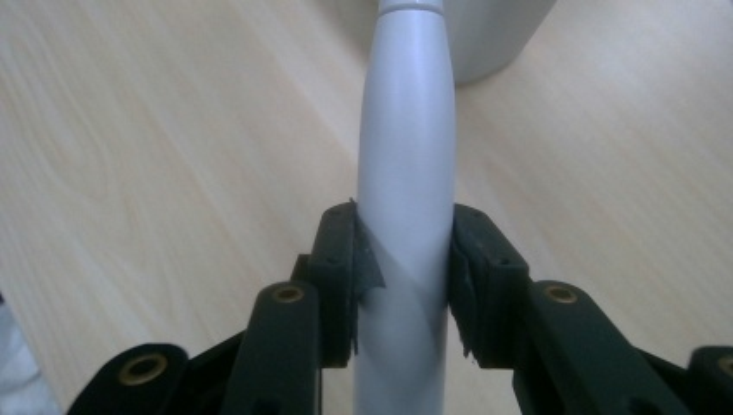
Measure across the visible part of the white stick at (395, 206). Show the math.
Physical span ≈ 2.2 cm
Edge pixels: (358, 206), (451, 208)
Apparent span = √((451 - 358)² + (208 - 206)²) = 93 px
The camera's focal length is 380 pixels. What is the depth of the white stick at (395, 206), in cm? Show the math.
Depth = focal length · physical span / apparent span = 380 · 2.2 / 93 = 9.0 cm
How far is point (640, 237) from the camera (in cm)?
22.3
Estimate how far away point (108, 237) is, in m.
0.202
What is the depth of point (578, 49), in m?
0.255
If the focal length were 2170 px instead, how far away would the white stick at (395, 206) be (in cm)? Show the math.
Depth = focal length · physical span / apparent span = 2170 · 2.2 / 93 = 51.3 cm
